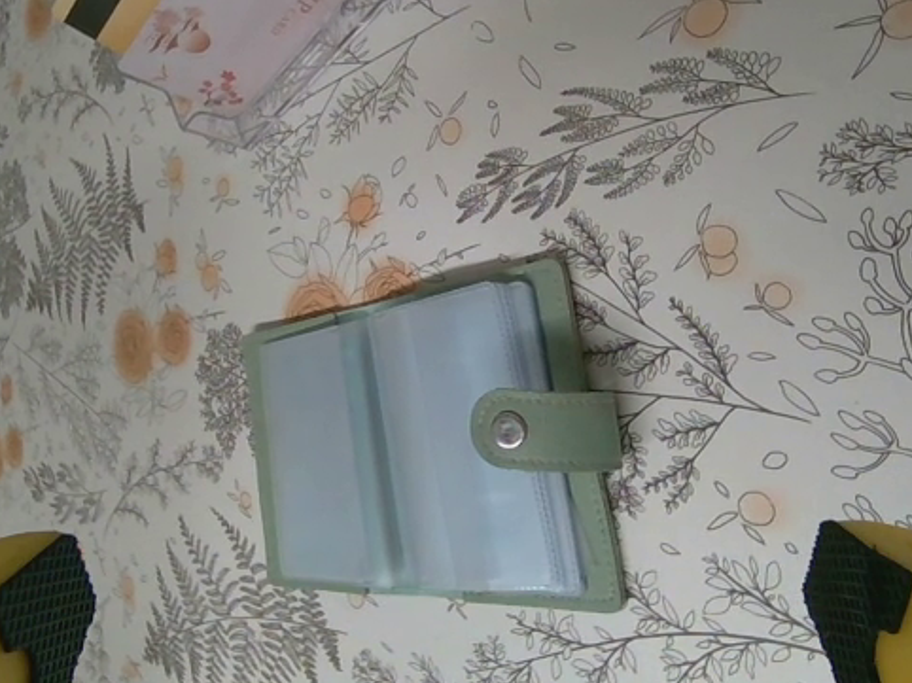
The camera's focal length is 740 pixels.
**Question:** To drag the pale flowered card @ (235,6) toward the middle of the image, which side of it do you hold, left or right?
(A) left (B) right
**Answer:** (B) right

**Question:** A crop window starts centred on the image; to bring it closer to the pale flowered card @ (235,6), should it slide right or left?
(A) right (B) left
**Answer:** (B) left

